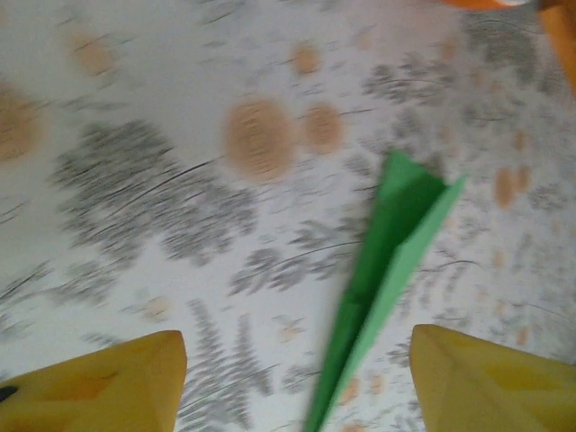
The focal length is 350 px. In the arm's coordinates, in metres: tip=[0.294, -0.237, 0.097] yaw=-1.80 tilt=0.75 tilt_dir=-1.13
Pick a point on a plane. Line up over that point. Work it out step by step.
Plane: pixel (389, 256)
Going straight down, the gripper lands at: (191, 290)
Offset right in the image: about 0.128 m
Offset up in the image: about 0.005 m
Image right, in the arm's axes = (cos(yaw), sin(yaw)) = (cos(-1.80), sin(-1.80)) = (-0.227, -0.974)
Image up, in the arm's axes = (-sin(yaw), cos(yaw)) = (0.974, -0.227)
Move = offset right * image right + offset up * image up = 0.128 * (-0.227, -0.974) + 0.005 * (0.974, -0.227) = (-0.024, -0.126) m
Target = tip + move = (0.294, -0.237) + (-0.024, -0.126) = (0.270, -0.363) m
Distance to move = sqrt((-0.024)^2 + (-0.126)^2) = 0.128 m
Already lined up (within 0.02 m)? 0.128 >= 0.02, so no
